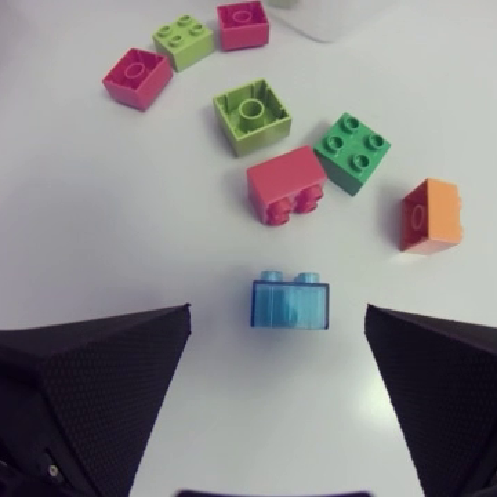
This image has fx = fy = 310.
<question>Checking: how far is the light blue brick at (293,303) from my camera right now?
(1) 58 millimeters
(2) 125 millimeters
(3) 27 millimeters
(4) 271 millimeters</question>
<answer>2</answer>
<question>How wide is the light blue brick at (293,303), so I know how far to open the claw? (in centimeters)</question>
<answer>1.9 centimeters</answer>
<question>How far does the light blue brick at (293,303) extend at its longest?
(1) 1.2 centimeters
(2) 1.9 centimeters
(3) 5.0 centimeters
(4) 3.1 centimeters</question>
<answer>4</answer>
